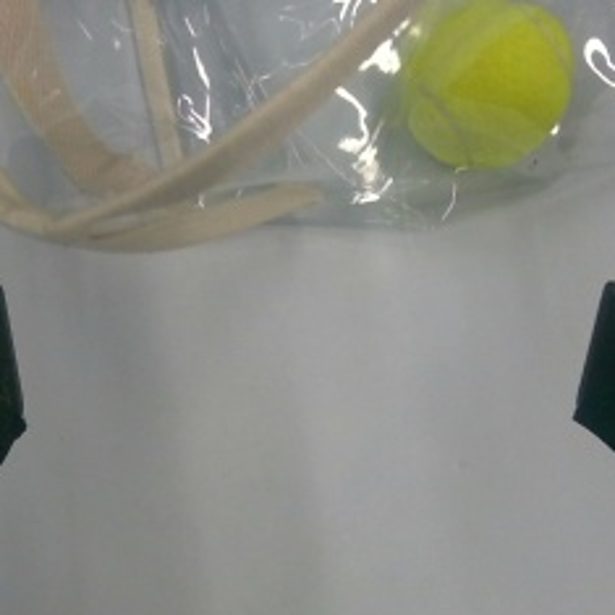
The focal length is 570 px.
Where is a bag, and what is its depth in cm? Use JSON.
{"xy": [150, 124], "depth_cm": 27.3}
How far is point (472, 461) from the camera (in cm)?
26.1
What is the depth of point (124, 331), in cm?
26.7
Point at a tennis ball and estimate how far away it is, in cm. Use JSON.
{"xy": [488, 69], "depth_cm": 24.5}
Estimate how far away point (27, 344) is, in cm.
26.7
